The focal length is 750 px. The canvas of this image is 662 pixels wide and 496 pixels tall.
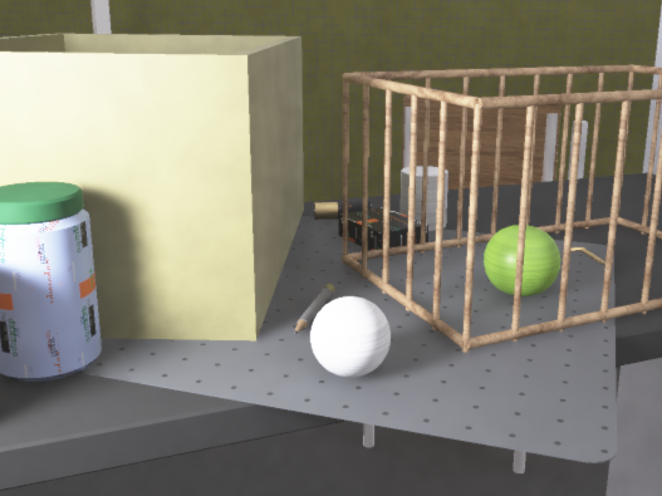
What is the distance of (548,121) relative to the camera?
190.9 centimetres

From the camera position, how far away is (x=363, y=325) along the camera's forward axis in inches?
19.99

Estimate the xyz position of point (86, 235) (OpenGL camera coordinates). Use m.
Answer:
(-0.170, 0.009, -0.529)

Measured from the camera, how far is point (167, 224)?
22.44 inches

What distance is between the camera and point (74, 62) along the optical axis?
0.54 metres

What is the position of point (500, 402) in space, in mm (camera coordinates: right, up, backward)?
(114, -103, -499)

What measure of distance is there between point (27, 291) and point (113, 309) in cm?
9.4

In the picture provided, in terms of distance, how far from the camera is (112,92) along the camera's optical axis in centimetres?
54.2

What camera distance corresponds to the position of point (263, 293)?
0.63 meters

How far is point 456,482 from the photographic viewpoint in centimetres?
177.6

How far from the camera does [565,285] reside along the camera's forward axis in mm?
594

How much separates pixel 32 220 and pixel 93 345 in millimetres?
106

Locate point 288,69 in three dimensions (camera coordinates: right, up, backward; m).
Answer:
(-0.044, 0.186, -0.776)

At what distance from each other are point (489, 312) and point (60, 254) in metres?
0.35

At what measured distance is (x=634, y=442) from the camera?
1.31 meters
